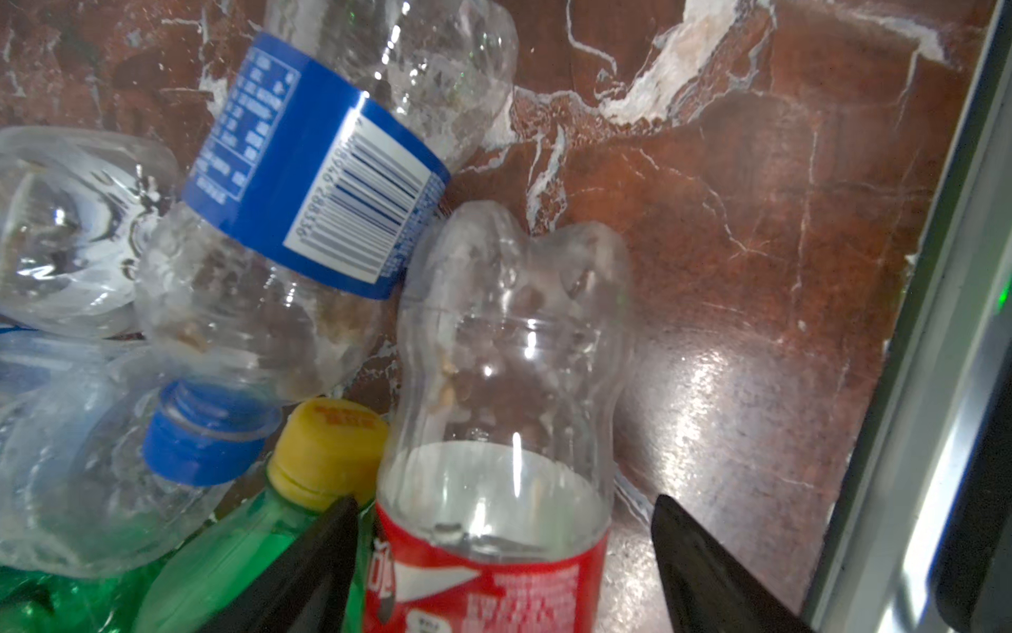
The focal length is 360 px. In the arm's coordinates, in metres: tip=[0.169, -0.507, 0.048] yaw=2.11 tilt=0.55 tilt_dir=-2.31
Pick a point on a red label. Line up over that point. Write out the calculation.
Red label: at (489, 593)
Where the gripper would land: (500, 520)
Offset right in the picture ~ 0.002 m
Offset up in the picture ~ -0.001 m
Picture right, in the arm's axes = (cos(yaw), sin(yaw)) = (cos(2.11), sin(2.11)) = (-0.513, 0.858)
Picture up, in the arm's axes = (-sin(yaw), cos(yaw)) = (-0.858, -0.513)
Move = offset right * picture right + offset up * picture up = 0.002 * (-0.513, 0.858) + (-0.001) * (-0.858, -0.513) = (0.000, 0.002) m
Goal = tip + move = (0.169, -0.507) + (0.000, 0.002) = (0.169, -0.505) m
Length of the move = sqrt(0.000**2 + 0.002**2) = 0.002 m
Lined up before moving (within 0.02 m)? 0.002 < 0.02, so yes
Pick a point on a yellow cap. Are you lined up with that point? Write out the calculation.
Yellow cap: at (329, 452)
Where the gripper would land: (500, 520)
Offset right in the picture ~ -0.044 m
Offset up in the picture ~ 0.017 m
Picture right, in the arm's axes = (cos(yaw), sin(yaw)) = (cos(2.11), sin(2.11)) = (-0.513, 0.858)
Picture up, in the arm's axes = (-sin(yaw), cos(yaw)) = (-0.858, -0.513)
Move = offset right * picture right + offset up * picture up = -0.044 * (-0.513, 0.858) + 0.017 * (-0.858, -0.513) = (0.008, -0.046) m
Goal = tip + move = (0.169, -0.507) + (0.008, -0.046) = (0.177, -0.553) m
Length of the move = sqrt(0.008**2 + (-0.046)**2) = 0.047 m
Lined up (within 0.02 m)? 0.047 >= 0.02, so no
